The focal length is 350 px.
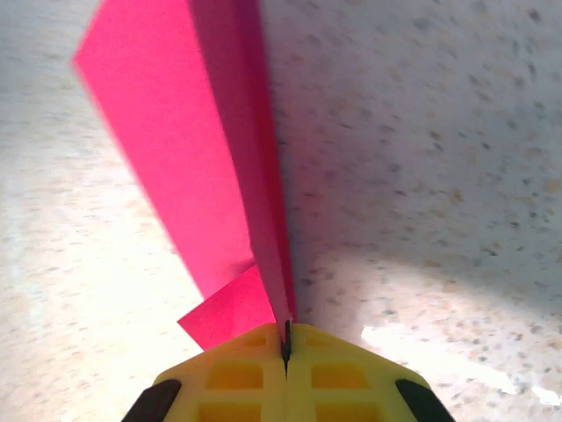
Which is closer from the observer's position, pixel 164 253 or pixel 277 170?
pixel 277 170

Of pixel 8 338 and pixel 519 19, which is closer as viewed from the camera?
pixel 519 19

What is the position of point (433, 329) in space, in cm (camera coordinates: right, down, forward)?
(5.1, 3.9, 11.6)

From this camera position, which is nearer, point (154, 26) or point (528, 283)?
point (528, 283)

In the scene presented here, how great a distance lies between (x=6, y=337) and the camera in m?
0.279

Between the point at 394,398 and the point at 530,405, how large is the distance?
81 millimetres

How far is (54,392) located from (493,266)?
303 millimetres

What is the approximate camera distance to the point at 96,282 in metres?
0.206

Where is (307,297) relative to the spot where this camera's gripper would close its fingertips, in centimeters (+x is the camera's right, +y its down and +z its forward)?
(0.9, -0.1, 4.4)

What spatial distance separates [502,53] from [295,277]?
0.100 m

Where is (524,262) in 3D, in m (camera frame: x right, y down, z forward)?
(0.071, 0.014, 0.100)

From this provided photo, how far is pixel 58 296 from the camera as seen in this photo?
0.230 metres

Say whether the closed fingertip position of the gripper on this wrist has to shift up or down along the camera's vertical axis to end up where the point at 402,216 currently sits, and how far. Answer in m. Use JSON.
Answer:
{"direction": "up", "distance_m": 0.034}

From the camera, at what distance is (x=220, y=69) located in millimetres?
132

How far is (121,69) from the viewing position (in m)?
0.160

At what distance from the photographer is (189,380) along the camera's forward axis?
0.063m

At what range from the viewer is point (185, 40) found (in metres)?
0.137

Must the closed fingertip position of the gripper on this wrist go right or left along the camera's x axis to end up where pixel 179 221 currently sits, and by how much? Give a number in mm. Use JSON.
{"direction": "left", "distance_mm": 50}

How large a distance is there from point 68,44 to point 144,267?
4.94 inches

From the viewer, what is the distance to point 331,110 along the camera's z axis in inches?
4.72

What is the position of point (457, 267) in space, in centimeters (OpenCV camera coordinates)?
(5.6, 1.7, 10.9)

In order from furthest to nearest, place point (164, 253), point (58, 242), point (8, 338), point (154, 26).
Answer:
point (8, 338)
point (58, 242)
point (164, 253)
point (154, 26)

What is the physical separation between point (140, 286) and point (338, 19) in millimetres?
158

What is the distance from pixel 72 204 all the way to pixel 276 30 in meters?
0.158

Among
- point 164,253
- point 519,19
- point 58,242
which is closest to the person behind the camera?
point 519,19

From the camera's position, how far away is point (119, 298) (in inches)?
7.74

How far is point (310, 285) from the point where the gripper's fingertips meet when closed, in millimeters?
44
